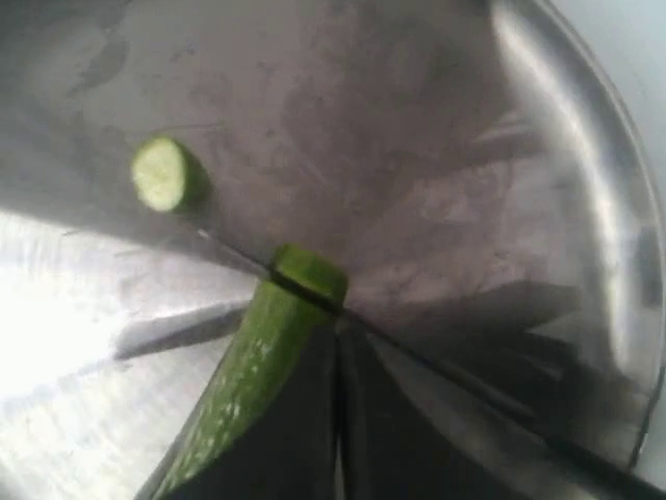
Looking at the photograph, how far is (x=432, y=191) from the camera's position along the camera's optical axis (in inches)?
7.23

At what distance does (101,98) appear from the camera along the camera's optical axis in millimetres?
164

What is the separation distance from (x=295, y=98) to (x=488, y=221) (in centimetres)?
8.2

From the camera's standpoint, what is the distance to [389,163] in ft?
0.595

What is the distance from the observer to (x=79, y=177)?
16.1cm

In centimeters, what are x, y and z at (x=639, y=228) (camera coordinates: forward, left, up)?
(20.2, -12.1, -0.1)

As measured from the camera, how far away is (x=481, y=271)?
0.185 m

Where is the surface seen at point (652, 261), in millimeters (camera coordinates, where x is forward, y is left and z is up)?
(203, -126, -14)

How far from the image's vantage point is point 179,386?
0.525 feet

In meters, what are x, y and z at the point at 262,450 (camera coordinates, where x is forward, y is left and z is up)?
(0.070, 0.009, -0.030)

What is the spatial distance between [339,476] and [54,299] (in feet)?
0.354

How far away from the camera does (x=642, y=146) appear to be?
0.204 metres

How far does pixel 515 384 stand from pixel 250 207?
0.368 feet

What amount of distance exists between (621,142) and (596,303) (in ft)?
0.212

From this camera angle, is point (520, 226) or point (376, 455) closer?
point (376, 455)

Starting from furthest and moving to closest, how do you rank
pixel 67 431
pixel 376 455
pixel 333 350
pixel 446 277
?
pixel 446 277, pixel 67 431, pixel 333 350, pixel 376 455

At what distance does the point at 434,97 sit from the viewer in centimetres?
18.4

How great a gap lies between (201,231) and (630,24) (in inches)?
7.28

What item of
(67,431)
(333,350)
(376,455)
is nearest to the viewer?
(376,455)

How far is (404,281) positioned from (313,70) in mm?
80

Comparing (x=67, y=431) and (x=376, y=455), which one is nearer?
(x=376, y=455)

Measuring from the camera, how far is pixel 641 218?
0.203m

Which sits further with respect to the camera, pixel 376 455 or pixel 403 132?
pixel 403 132
